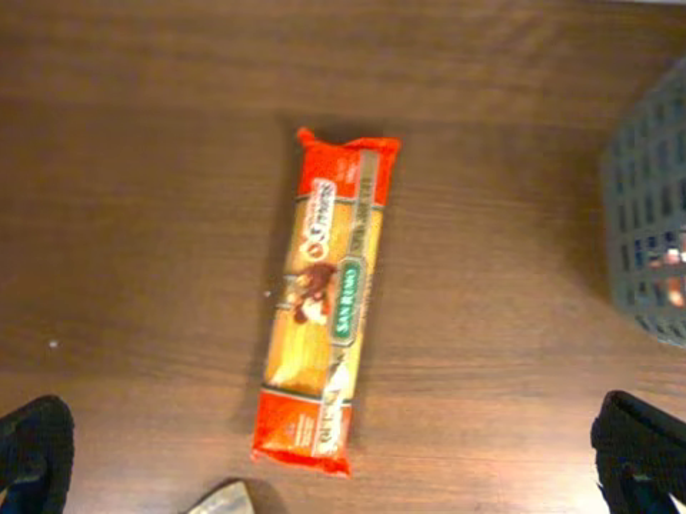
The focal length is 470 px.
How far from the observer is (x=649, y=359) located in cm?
44.5

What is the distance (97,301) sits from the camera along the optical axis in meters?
0.458

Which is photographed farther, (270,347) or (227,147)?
(227,147)

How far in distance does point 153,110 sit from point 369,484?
42.7 centimetres

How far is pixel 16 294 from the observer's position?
0.459 meters

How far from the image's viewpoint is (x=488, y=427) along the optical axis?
44.0 cm

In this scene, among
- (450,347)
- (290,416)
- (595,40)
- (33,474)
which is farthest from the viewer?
(595,40)

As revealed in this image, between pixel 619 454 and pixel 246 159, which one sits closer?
pixel 619 454

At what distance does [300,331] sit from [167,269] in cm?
14.9

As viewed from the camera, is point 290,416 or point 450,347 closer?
point 290,416

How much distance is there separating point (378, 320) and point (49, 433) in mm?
376

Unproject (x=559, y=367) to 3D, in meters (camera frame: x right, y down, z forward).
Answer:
(0.213, 0.109, 0.446)

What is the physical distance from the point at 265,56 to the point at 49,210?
0.266m

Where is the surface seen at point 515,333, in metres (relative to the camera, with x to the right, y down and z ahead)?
(0.170, 0.075, 0.450)

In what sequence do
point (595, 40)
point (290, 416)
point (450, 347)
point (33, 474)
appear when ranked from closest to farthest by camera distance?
point (33, 474) → point (290, 416) → point (450, 347) → point (595, 40)

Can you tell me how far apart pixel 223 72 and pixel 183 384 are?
0.317 metres

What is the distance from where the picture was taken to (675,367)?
44.4 cm

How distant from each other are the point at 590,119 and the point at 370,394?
0.364 m

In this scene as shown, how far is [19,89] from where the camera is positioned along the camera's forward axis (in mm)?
484

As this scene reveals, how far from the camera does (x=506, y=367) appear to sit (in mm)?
446

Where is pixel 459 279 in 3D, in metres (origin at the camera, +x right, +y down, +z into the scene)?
(0.116, 0.022, 0.457)

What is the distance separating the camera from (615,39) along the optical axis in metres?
0.485

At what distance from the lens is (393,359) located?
449mm
